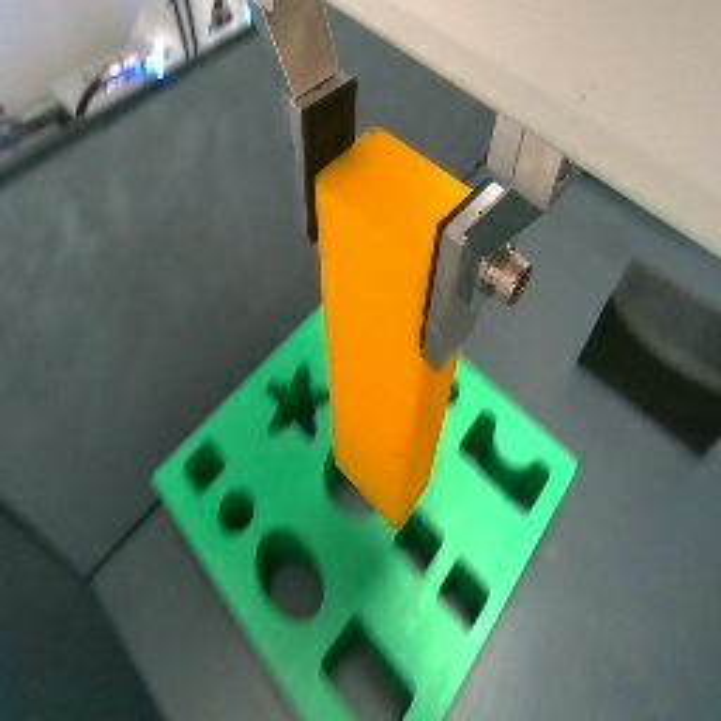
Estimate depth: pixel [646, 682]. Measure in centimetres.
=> 31 centimetres.
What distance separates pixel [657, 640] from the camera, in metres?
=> 0.32 metres.
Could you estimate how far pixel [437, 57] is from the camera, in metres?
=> 0.08 metres.
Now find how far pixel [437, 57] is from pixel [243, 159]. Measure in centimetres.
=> 36 centimetres.
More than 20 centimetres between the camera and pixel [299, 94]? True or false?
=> False.
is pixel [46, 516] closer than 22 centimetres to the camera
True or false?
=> False.
